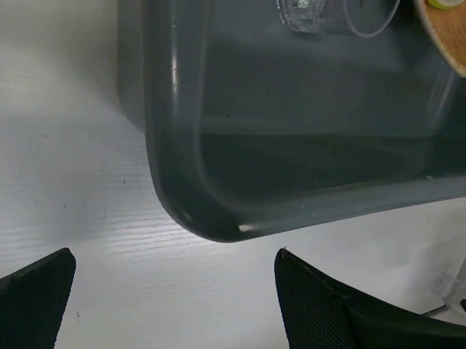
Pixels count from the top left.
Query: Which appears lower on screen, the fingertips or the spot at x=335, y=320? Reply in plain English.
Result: In the photo, the spot at x=335, y=320 appears lower than the fingertips.
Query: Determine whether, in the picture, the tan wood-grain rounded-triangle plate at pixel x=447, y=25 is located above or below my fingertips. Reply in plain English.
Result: The tan wood-grain rounded-triangle plate at pixel x=447, y=25 appears above the fingertips in the picture.
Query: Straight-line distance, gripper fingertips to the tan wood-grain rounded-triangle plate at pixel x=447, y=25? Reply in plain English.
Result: My estimate: 0.400 m.
